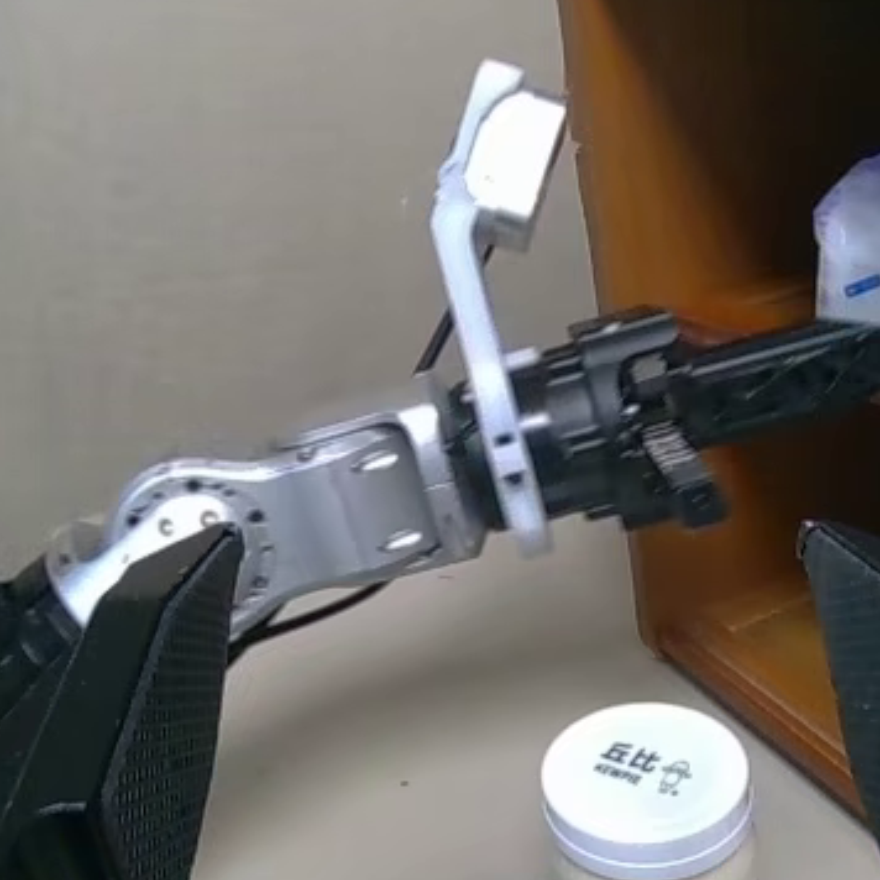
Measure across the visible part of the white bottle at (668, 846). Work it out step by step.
Actual size ~ 4.8 cm
Endpoints: (557, 855), (752, 840)
Size in pixels = sqrt((752 - 557)**2 + (855 - 840)**2) = 196 px
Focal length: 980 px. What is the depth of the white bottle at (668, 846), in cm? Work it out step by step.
Depth = focal length * actual size / size in pixels = 980 * 4.8 / 196 = 24.0 cm
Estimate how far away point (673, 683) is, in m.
0.393
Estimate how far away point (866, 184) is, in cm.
27.5
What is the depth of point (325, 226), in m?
0.819
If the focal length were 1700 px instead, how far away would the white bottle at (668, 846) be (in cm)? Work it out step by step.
Depth = focal length * actual size / size in pixels = 1700 * 4.8 / 196 = 41.6 cm
